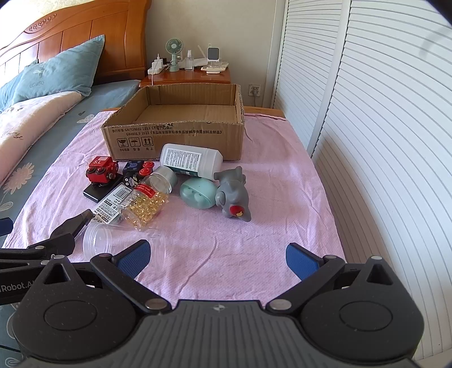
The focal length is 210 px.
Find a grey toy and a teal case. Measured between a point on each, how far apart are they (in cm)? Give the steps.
Grey toy: pixel (232, 197), depth ≈ 25.4 cm
Teal case: pixel (197, 194), depth ≈ 29.4 cm
Offset across the image ≈ 4.6 cm
Depth offset = 29.4 − 25.4 = 4.0 cm
Total distance = √(offset across the image² + depth offset²) = √(4.6² + 4.0²) = 6.1 cm
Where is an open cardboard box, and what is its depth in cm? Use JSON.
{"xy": [175, 135], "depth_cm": 33.4}
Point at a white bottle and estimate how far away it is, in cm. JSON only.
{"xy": [191, 161], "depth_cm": 29.2}
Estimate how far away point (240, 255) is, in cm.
25.0
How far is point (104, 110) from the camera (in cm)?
55.8
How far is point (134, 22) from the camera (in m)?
0.832
